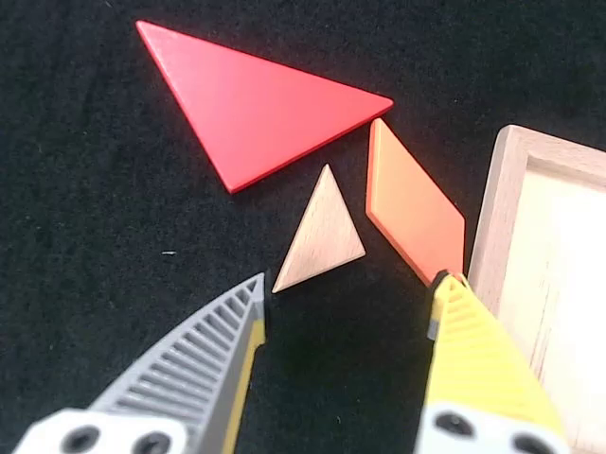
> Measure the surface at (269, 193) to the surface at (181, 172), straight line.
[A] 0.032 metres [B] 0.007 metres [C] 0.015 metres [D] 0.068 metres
A
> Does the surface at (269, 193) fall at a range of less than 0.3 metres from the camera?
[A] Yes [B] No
A
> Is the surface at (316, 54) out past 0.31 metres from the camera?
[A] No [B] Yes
A
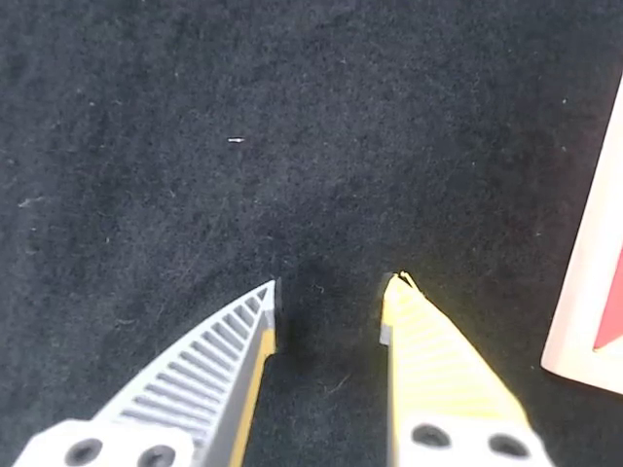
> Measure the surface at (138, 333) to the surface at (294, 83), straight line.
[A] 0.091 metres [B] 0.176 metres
A
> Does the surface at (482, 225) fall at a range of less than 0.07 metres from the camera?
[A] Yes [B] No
B
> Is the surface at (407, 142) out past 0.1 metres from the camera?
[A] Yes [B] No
A
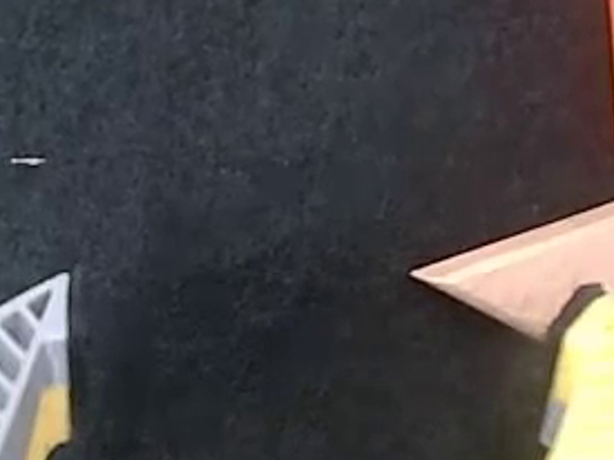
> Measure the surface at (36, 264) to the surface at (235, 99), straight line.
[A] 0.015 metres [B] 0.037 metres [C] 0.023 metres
B
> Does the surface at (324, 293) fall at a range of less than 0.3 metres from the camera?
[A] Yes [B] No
A
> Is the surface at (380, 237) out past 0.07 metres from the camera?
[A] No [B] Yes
B
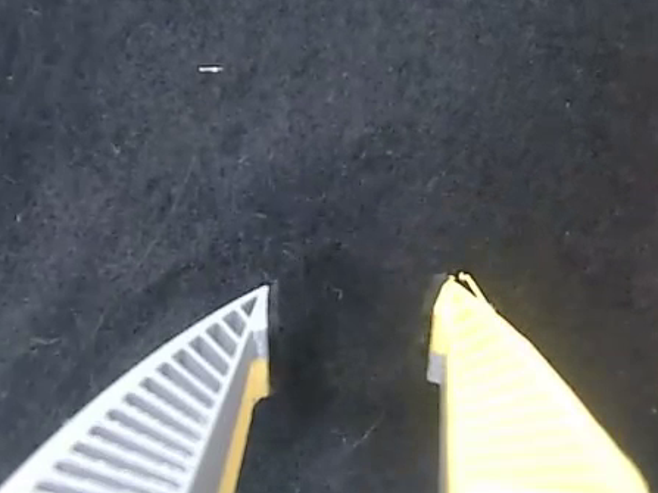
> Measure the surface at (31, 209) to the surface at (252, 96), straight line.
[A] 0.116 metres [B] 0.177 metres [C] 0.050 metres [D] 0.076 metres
C
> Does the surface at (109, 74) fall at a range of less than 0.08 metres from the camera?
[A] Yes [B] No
B
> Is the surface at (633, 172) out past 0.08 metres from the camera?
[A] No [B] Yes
B
